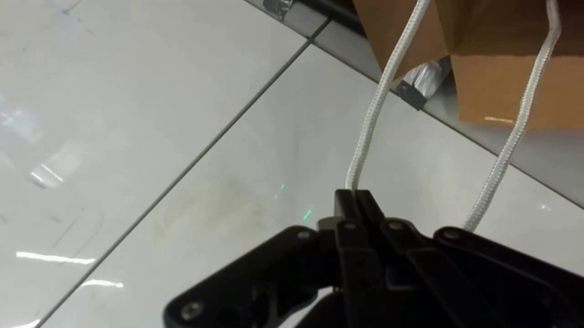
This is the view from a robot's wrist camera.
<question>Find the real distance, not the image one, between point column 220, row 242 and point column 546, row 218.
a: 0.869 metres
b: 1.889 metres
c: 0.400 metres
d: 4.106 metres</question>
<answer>c</answer>
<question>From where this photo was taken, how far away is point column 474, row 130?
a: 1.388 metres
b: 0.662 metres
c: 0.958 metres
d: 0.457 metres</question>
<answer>d</answer>
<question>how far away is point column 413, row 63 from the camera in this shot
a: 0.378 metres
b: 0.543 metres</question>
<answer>a</answer>
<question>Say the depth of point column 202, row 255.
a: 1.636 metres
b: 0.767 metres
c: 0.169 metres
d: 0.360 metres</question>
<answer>d</answer>
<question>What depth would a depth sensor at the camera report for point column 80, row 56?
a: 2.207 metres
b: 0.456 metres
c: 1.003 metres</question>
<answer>b</answer>
